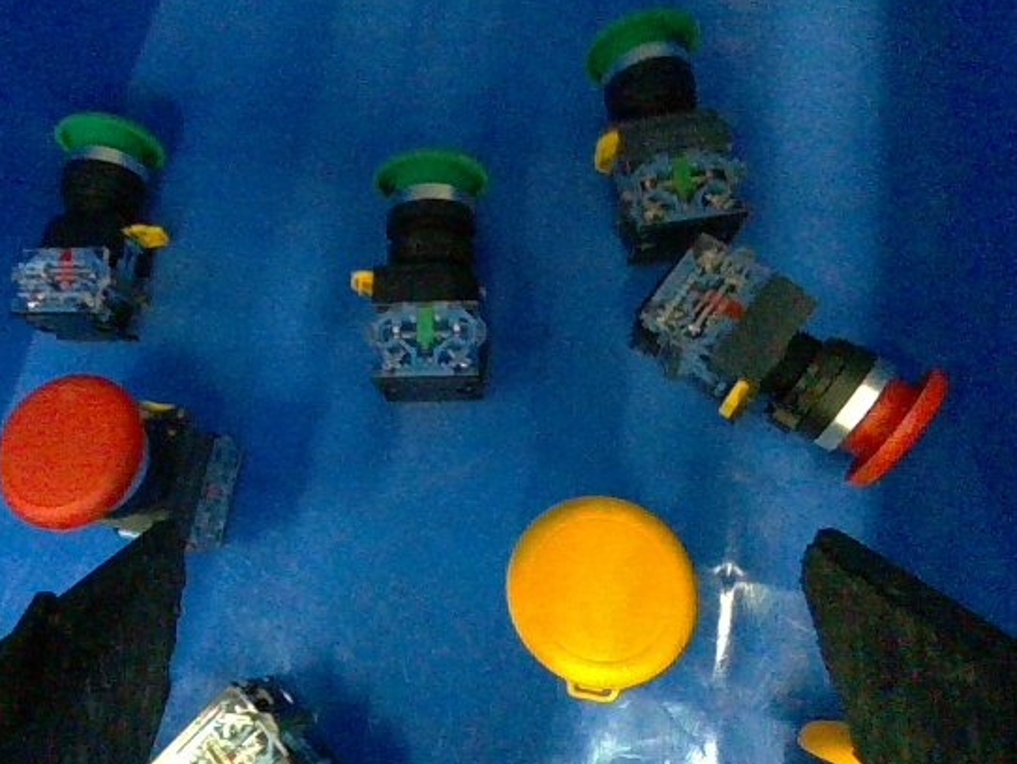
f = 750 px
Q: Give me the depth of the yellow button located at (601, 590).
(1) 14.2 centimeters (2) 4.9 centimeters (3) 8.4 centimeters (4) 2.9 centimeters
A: 1
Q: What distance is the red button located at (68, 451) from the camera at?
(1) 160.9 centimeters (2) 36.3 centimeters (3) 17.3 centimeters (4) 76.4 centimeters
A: 3
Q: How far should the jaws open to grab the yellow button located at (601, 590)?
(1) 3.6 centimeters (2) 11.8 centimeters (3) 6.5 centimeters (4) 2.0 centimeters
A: 1
